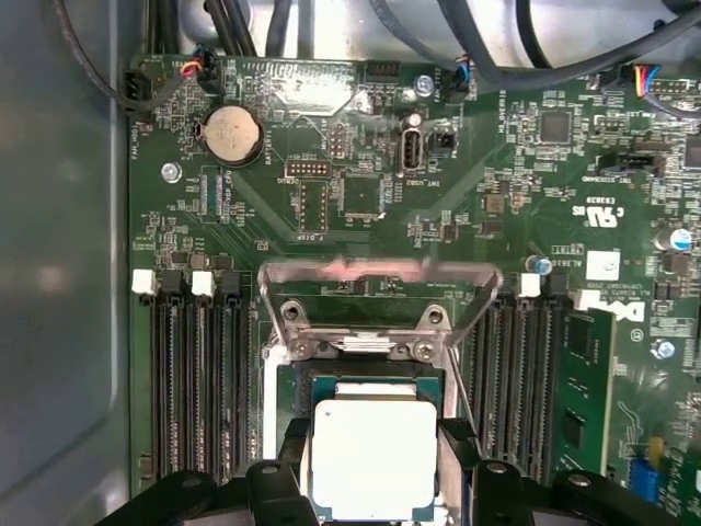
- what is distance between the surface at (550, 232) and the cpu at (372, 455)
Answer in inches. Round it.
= 4
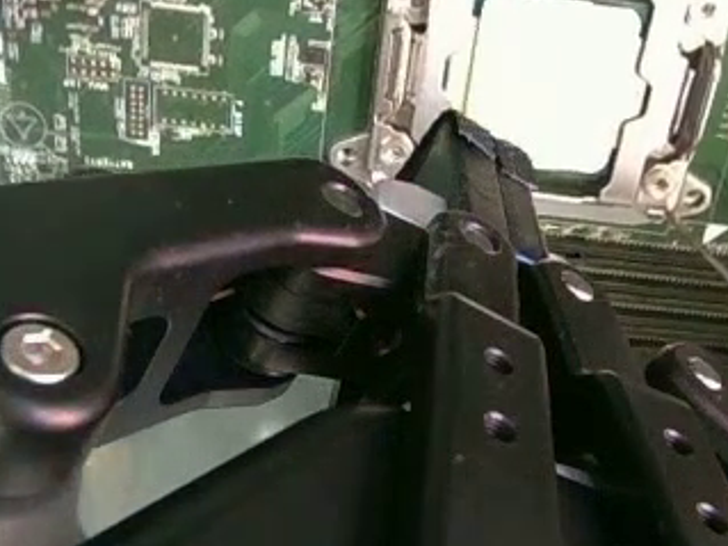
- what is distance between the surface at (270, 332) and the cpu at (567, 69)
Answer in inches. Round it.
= 5
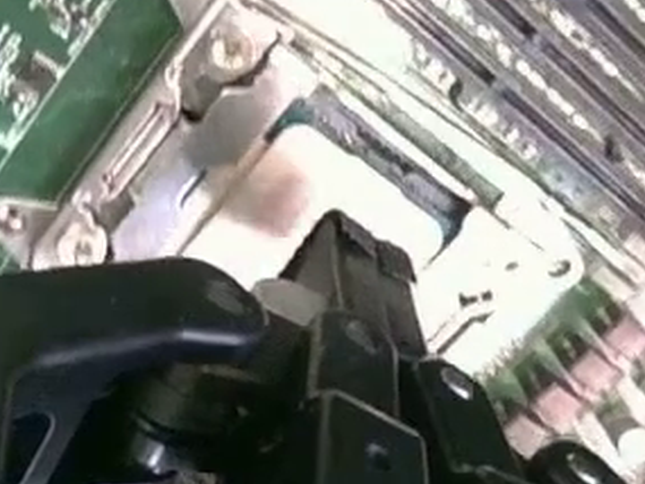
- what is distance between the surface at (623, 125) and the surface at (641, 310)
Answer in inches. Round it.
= 2
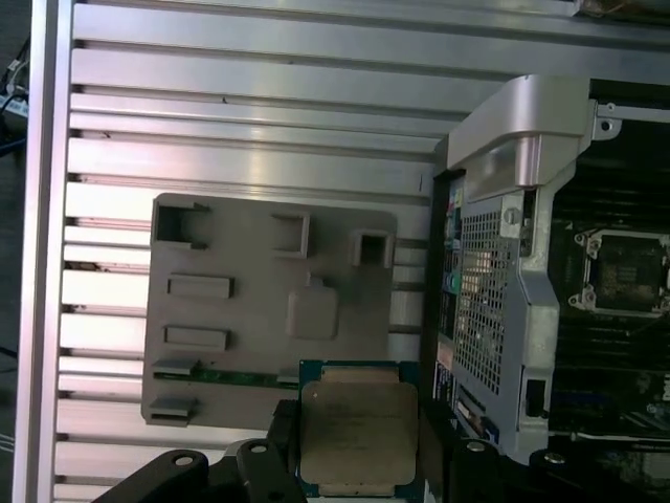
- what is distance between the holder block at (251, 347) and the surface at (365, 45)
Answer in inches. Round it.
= 12
